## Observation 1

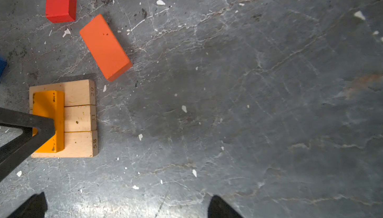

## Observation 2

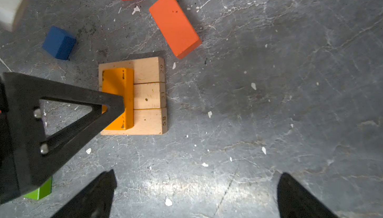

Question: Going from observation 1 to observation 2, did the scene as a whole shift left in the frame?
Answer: no

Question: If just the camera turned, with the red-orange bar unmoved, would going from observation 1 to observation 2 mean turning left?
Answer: yes

